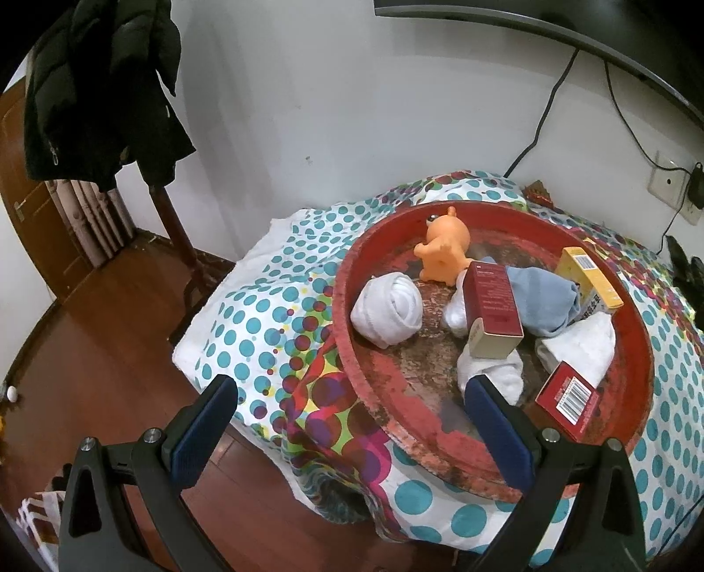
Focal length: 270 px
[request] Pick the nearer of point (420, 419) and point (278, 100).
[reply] point (420, 419)
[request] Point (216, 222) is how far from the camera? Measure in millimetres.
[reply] 977 mm
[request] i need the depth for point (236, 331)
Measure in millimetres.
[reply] 376 mm
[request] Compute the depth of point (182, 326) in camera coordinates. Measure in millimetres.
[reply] 450 mm
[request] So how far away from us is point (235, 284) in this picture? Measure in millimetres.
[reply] 500 mm
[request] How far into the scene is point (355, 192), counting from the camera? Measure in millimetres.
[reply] 597 mm
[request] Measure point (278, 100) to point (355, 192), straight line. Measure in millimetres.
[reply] 299 mm
